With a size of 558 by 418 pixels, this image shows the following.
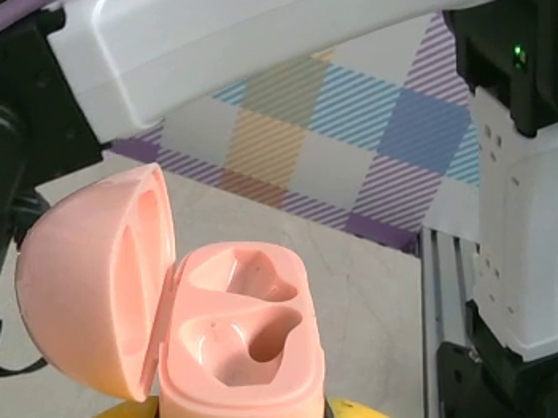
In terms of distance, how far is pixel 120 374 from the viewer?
7.4cm

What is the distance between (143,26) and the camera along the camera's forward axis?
216 mm

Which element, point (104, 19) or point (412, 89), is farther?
point (412, 89)

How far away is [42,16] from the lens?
0.676 feet

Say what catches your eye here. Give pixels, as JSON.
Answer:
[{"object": "pink charging case", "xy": [234, 380]}]

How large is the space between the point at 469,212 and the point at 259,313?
2.427 feet

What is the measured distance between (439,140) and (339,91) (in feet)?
0.431

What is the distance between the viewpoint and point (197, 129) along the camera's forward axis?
2.598 ft

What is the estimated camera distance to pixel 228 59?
23.4 centimetres

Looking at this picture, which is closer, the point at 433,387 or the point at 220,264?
the point at 220,264

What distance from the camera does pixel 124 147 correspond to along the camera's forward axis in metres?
0.820

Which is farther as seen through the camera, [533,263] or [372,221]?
[372,221]

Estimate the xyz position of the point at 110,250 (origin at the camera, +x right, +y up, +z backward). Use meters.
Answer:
(-0.020, -0.005, -0.072)

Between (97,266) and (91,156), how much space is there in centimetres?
17.1

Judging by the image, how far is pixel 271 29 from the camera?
0.232 m

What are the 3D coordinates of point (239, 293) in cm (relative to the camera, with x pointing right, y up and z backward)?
(-0.7, -1.4, -10.1)

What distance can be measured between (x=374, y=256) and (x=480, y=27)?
44.2 centimetres

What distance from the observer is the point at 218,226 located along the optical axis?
679mm
